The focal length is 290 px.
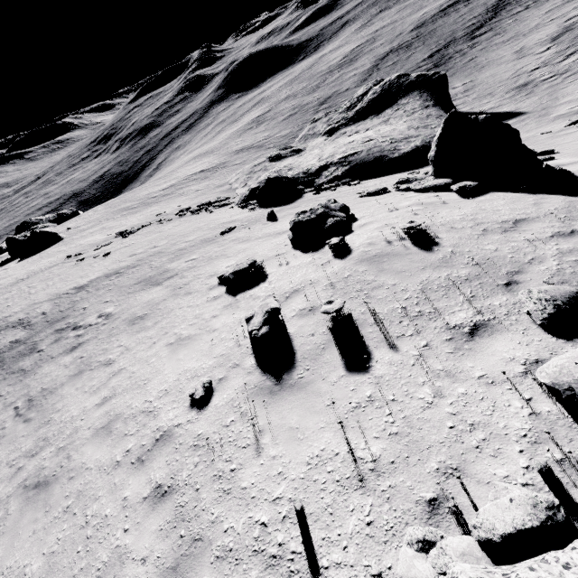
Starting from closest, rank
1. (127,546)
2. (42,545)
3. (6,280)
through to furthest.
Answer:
(127,546), (42,545), (6,280)

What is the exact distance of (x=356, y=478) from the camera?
3381 millimetres

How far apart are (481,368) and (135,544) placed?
5.45 metres

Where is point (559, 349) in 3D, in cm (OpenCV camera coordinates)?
(365, 81, 390)

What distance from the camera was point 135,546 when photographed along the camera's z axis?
4.05 m

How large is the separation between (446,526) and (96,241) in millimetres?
34470

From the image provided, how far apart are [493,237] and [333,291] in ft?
12.8

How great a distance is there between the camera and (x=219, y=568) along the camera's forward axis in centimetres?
328

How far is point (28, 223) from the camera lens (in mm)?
57969

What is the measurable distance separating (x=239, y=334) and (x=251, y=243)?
271 inches

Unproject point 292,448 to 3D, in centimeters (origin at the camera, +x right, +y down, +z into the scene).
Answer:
(4, 223, 405)

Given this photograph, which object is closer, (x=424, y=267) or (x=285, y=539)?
(x=285, y=539)

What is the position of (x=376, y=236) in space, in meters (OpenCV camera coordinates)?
(2.48, -1.50, 8.23)

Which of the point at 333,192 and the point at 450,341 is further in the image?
the point at 333,192

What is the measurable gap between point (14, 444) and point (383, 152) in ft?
83.3

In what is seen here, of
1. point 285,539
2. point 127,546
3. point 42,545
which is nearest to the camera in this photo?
point 285,539

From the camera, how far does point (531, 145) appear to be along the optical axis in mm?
16359

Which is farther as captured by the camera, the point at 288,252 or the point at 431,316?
the point at 288,252

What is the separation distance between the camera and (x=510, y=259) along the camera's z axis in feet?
19.2

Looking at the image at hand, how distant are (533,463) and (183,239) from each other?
755 inches

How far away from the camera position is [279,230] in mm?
13445

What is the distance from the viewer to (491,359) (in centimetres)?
409

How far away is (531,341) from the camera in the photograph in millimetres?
4105
